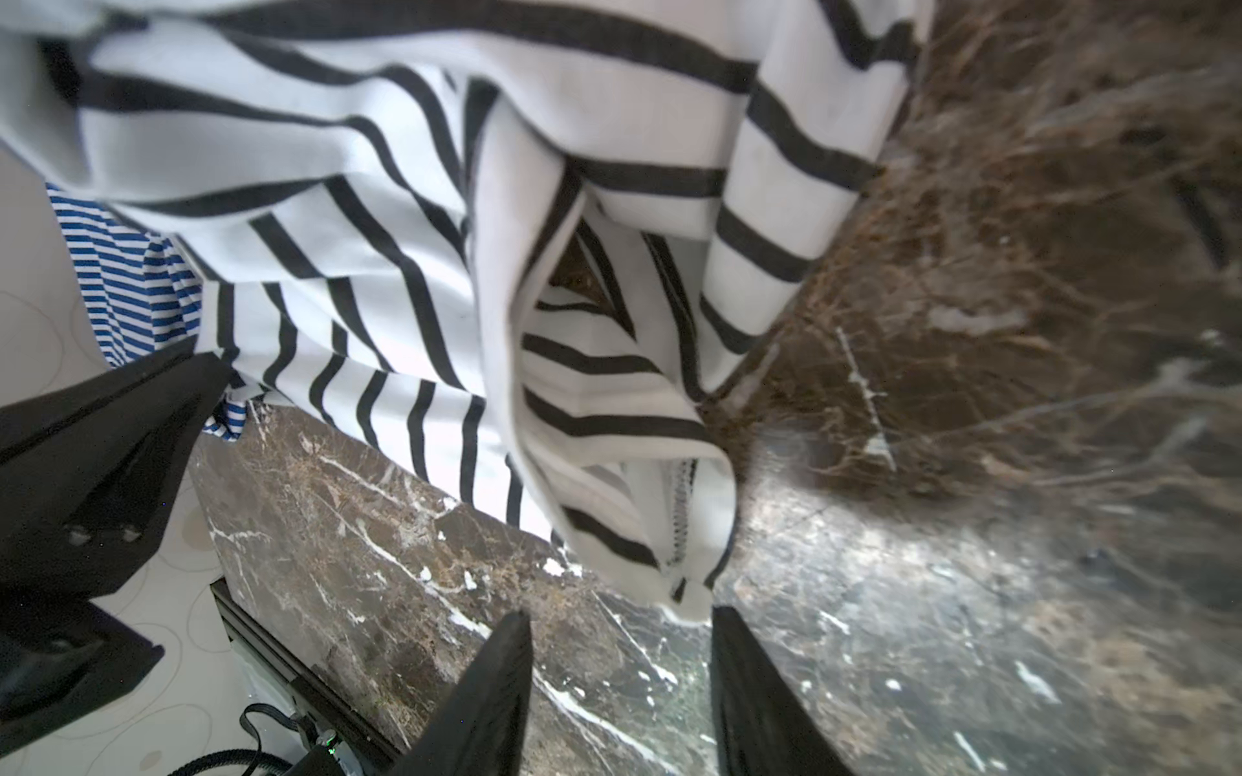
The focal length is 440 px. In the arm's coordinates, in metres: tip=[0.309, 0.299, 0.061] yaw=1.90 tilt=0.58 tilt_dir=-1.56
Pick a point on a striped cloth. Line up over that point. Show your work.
Striped cloth: at (140, 286)
Spot straight below the gripper: (697, 532)
Gap right in the picture ≈ -0.388 m
Gap up in the picture ≈ 0.049 m
Picture right, in the arm's axes = (cos(yaw), sin(yaw)) = (cos(1.90), sin(1.90)) = (-0.323, 0.946)
Picture up, in the arm's axes = (-sin(yaw), cos(yaw)) = (-0.946, -0.323)
Move = gap right × picture right + gap up × picture up = -0.388 × (-0.323, 0.946) + 0.049 × (-0.946, -0.323) = (0.079, -0.383) m
New position = tip + move = (0.309, 0.299) + (0.079, -0.383) = (0.388, -0.084) m
Distance to move = √(0.079² + (-0.383)²) = 0.391 m
Lined up already (within 0.02 m)? 0.391 ≥ 0.02, so no
